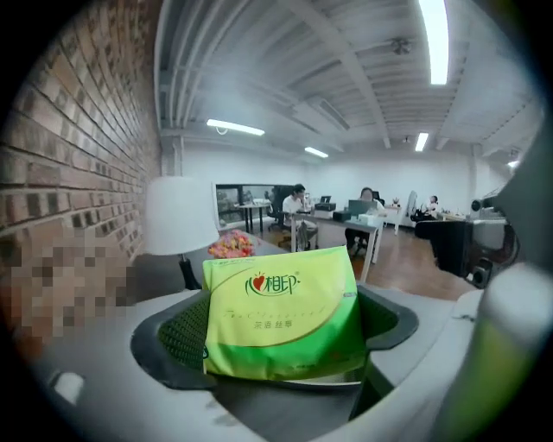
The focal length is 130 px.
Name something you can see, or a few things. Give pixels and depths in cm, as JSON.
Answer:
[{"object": "pack", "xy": [281, 315], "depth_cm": 8.2}]

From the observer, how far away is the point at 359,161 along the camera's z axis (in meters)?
3.78

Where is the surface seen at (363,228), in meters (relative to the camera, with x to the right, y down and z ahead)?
(0.859, 0.061, 1.189)

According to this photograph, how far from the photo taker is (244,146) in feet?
10.12

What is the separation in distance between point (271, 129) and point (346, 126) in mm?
1817

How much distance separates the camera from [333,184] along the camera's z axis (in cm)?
453.2

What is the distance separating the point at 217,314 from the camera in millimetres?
85

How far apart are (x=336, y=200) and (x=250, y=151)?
3.44 meters

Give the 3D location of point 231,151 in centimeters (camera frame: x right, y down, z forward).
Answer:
(-135.0, -202.0, 331.7)

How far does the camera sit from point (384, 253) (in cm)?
216.0

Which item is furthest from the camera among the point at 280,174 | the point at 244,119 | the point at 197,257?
the point at 280,174

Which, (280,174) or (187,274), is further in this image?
(280,174)

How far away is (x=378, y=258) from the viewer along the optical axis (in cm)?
200.2

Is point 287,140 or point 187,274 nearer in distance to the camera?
point 187,274

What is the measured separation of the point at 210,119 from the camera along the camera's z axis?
5.639 ft

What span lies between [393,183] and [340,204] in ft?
6.24

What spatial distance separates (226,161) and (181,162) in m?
1.22

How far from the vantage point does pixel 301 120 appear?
2.45m
